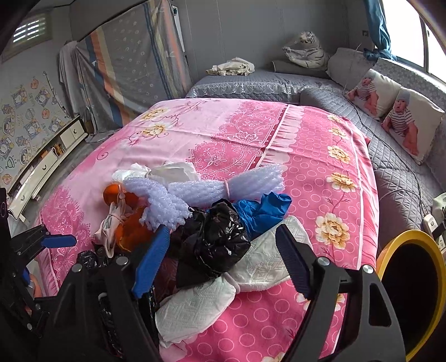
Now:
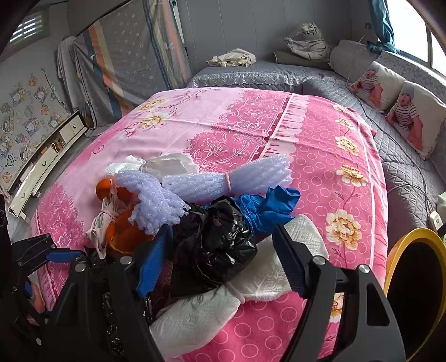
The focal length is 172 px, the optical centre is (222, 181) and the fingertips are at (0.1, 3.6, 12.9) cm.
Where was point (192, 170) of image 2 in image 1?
[195, 178]
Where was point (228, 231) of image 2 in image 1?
[225, 226]
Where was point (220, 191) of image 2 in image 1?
[220, 197]
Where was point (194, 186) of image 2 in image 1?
[196, 192]
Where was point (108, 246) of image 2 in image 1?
[116, 245]
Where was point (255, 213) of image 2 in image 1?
[251, 217]
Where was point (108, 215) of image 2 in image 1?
[116, 218]
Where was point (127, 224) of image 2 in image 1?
[136, 225]
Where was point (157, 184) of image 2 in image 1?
[164, 189]
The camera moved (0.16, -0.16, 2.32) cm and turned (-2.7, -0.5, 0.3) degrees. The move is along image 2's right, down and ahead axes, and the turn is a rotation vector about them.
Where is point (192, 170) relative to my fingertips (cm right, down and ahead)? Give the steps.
In image 1: (195, 178)
Lens distortion: small
Corrected for the turn = (195, 178) rotated by (2.7, 0.5, -0.3) degrees = (196, 170)
Shift in x = 196 - 192 = 4 px, too small to triangulate
Estimated depth: about 22.6 cm
Right of the camera = (x - centre x) * depth / focal length = (192 - 222) * 22.6 / 172 = -3.9 cm
Down from the camera = (y - centre y) * depth / focal length = (170 - 181) * 22.6 / 172 = -1.4 cm
Offset = (right, down, depth) - fingertips = (-3.9, -1.4, 22.6) - (0.1, 3.6, 12.9) = (-4.0, -5.0, 9.7) cm
Would closing now pinch that exact spot? no
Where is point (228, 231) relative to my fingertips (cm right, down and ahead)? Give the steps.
In image 1: (225, 226)
Lens distortion: too large to triangulate
Estimated depth: about 9.5 cm
Right of the camera = (x - centre x) * depth / focal length = (228 - 222) * 9.5 / 172 = 0.3 cm
Down from the camera = (y - centre y) * depth / focal length = (231 - 181) * 9.5 / 172 = 2.8 cm
Offset = (right, down, depth) - fingertips = (0.3, 2.8, 9.5) - (0.1, 3.6, 12.9) = (0.2, -0.8, -3.4) cm
Would closing now pinch that exact spot? maybe
